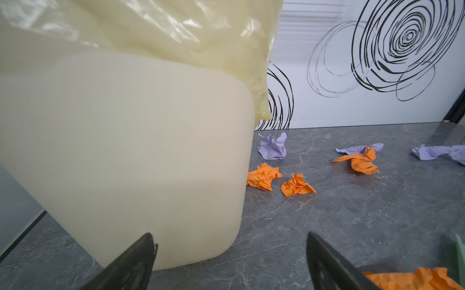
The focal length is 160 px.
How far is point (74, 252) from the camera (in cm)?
21.0
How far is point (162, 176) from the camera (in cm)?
11.0
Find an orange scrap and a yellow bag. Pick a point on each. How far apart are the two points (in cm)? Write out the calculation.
Orange scrap: at (260, 177), depth: about 29.3 cm
Yellow bag: at (217, 34), depth: about 7.7 cm
Gap across the image: about 11.7 cm
Depth gap = 29.3 - 7.7 = 21.6 cm
Distance = sqrt(gap across the image^2 + depth gap^2) = sqrt(11.7^2 + 21.6^2) = 24.6 cm
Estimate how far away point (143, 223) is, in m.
0.133
